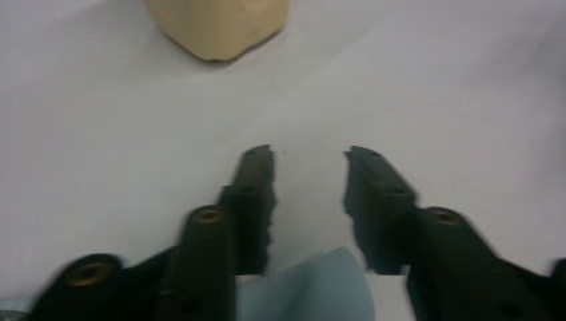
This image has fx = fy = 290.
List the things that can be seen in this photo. Black gripper fingers, a cream-coloured object, a pale blue item, a white surface
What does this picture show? A black two-fingered gripper is held over a plain white surface, with a pale blue item beneath it and part of a cream-coloured object at the top.
I'm wondering how far the point at (314, 286) is from the spot at pixel (302, 146). 7.7 cm.
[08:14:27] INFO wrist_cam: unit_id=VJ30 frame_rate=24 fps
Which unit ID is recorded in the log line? VJ30
How far back is the point at (314, 286) relative to the spot at pixel (138, 308), as seen by the camera? 6.9 cm.
what depth is the spot at pixel (302, 146) at 17.2 cm.
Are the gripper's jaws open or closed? Open
